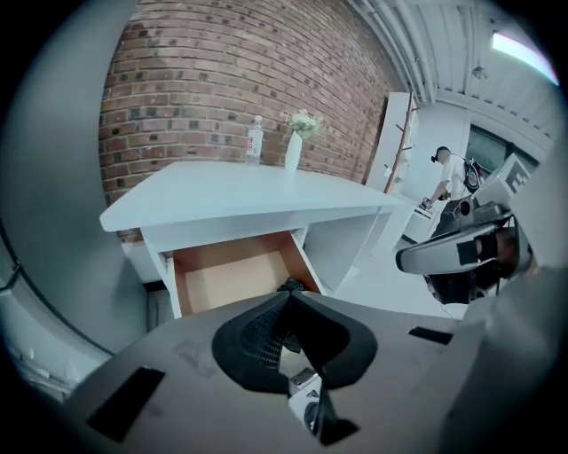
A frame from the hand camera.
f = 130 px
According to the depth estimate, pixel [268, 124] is 24 inches from the camera.
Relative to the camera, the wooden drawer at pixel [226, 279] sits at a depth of 12 inches.
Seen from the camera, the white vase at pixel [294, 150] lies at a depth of 25 inches.
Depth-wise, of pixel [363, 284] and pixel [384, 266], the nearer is pixel [363, 284].
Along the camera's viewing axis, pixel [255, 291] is 13 inches out.
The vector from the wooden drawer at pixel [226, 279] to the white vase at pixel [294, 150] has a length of 25 inches.
